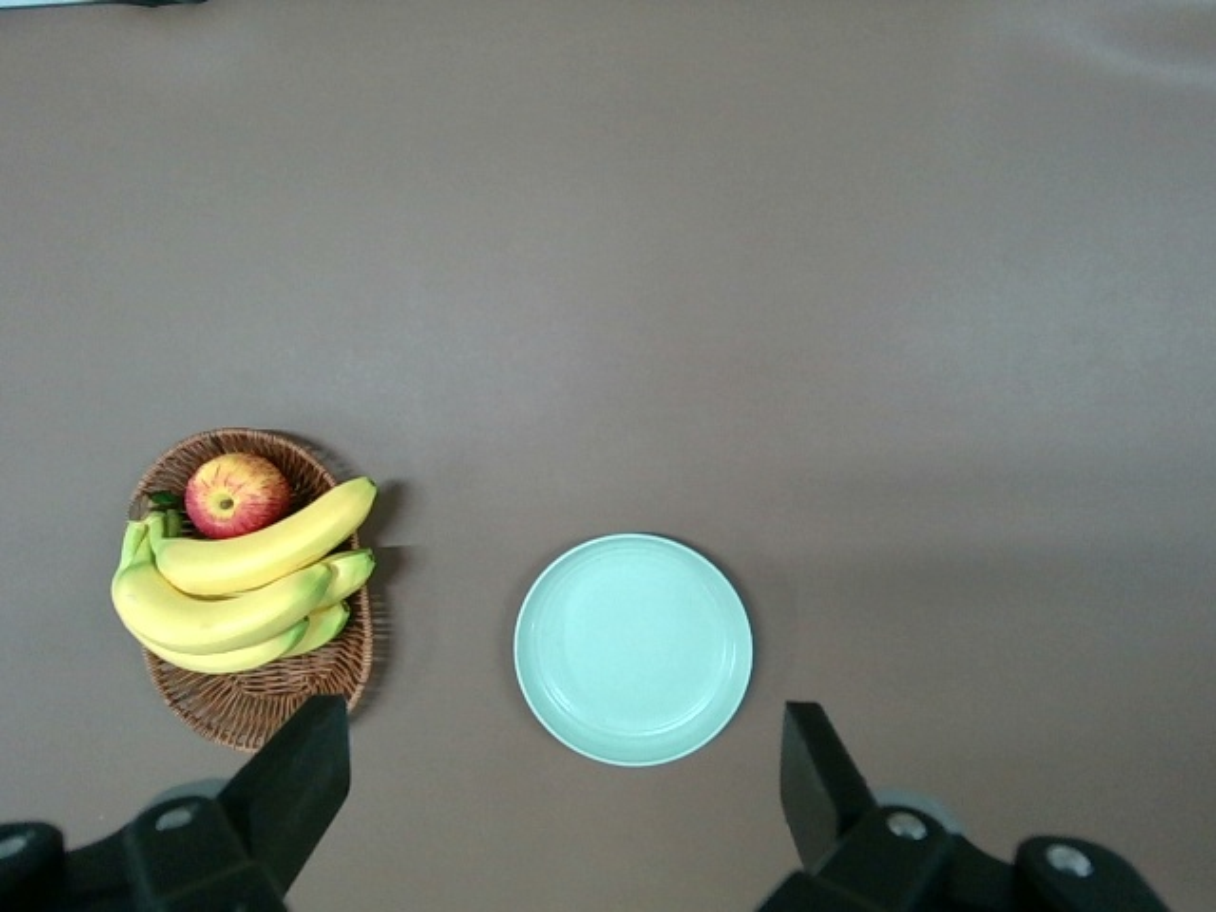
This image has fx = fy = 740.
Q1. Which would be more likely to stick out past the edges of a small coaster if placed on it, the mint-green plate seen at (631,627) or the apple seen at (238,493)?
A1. the mint-green plate

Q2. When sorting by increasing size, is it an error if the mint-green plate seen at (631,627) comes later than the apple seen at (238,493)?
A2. no

